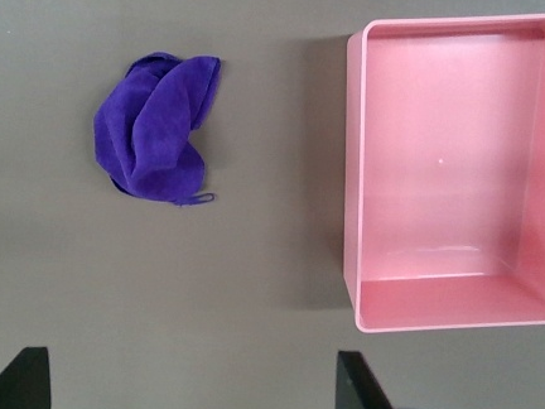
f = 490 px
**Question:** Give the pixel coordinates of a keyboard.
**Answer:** no keyboard in this image

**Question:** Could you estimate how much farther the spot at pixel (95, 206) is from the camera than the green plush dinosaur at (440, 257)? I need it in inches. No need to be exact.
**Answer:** not in view

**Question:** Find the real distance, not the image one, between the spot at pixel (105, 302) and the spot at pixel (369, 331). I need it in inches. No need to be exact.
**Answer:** 13 inches

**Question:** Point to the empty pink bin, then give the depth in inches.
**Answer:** (353, 168), 21 inches

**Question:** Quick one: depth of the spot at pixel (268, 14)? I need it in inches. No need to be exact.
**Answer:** 21 inches

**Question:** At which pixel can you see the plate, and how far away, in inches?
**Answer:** not visible

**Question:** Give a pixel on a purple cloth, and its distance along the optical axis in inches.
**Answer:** (158, 128), 19 inches

